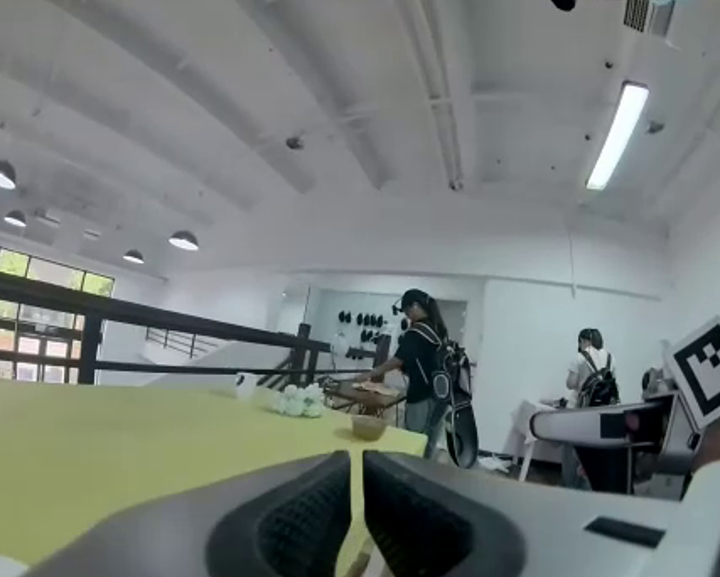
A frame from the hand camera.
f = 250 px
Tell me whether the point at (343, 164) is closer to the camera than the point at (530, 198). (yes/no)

No

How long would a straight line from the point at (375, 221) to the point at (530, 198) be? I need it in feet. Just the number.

6.7

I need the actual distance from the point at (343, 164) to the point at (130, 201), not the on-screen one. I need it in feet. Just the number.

13.7

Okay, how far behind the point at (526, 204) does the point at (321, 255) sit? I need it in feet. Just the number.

3.2

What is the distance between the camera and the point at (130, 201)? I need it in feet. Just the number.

12.8

